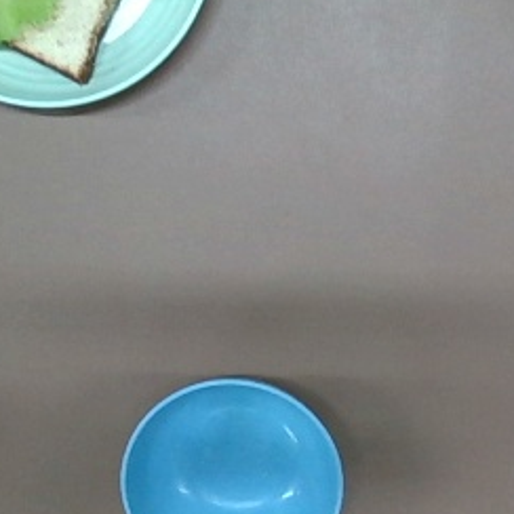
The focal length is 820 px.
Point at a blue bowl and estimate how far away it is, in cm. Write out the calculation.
Location: (230, 470)
Opposite edges: (121, 482), (342, 482)
Span in pixels = 342 - 121 = 221 px
Actual span ~ 13.5 cm
Depth = focal length * actual span / span in pixels = 820 * 13.5 / 221 = 50.1 cm
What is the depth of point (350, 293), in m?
0.513
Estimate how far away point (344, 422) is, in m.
0.537
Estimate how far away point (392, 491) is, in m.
0.552
